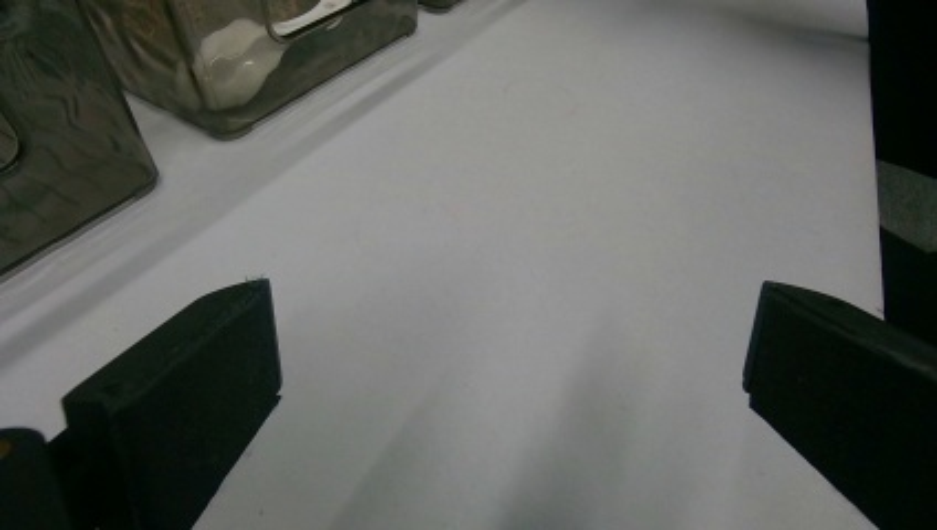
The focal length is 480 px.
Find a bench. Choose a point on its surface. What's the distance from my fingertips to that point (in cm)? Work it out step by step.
Where the fingertips would meet: at (509, 297), depth ≈ 11.4 cm
Bench: at (553, 221), depth ≈ 19.5 cm
Ahead = object depth − fingertip depth = 19.5 − 11.4 = 8.1 cm
Right of the fingertips ≈ 2.5 cm
Down from the fingertips ≈ -2.5 cm
Distance = √(ahead² + right² + down²) = √(8.1² + 2.5² + (-2.5)²) = 8.8 cm
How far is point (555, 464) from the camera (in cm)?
13.1
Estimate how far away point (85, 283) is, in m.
0.154
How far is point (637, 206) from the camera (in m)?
0.207
